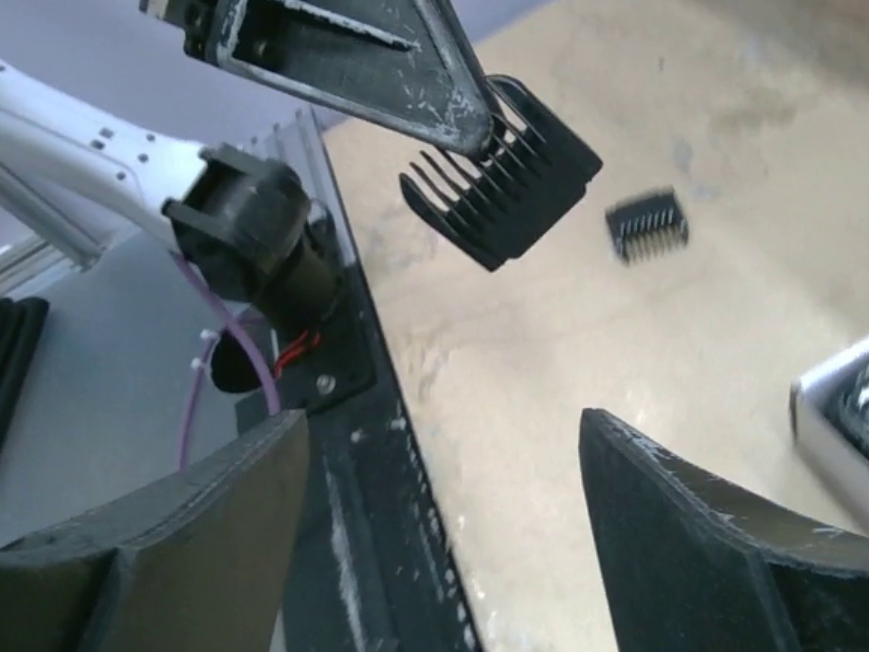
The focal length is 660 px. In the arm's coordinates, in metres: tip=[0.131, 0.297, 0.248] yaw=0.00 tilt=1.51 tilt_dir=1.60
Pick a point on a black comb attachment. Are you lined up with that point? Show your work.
Black comb attachment: pixel (488, 199)
Spot straight below the gripper: (641, 647)
Offset right in the picture ≈ 0.014 m, after correcting for the viewing angle (in raw pixels, the point is left of the landing spot)
Offset up in the picture ≈ 0.075 m
Picture right, in the arm's axes = (cos(yaw), sin(yaw)) = (cos(0.00), sin(0.00)) = (1.000, 0.000)
Picture up, in the arm's axes = (-sin(yaw), cos(yaw)) = (0.000, 1.000)
Move = offset right * picture right + offset up * picture up = 0.014 * (1.000, 0.000) + 0.075 * (0.000, 1.000) = (0.014, 0.075) m
Goal = tip + move = (0.131, 0.297) + (0.014, 0.075) = (0.145, 0.372) m
Length of the move = sqrt(0.014^2 + 0.075^2) = 0.076 m
Lined up (within 0.02 m)? 0.076 >= 0.02, so no
